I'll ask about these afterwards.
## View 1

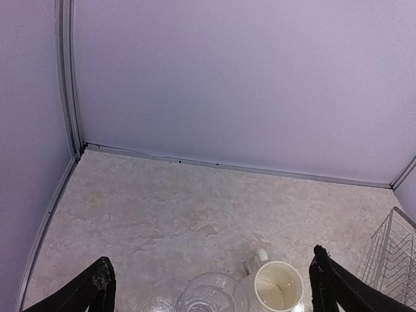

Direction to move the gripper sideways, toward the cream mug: right.
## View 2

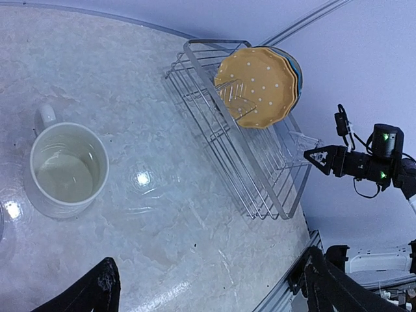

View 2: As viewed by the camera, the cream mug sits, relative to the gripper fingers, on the left.
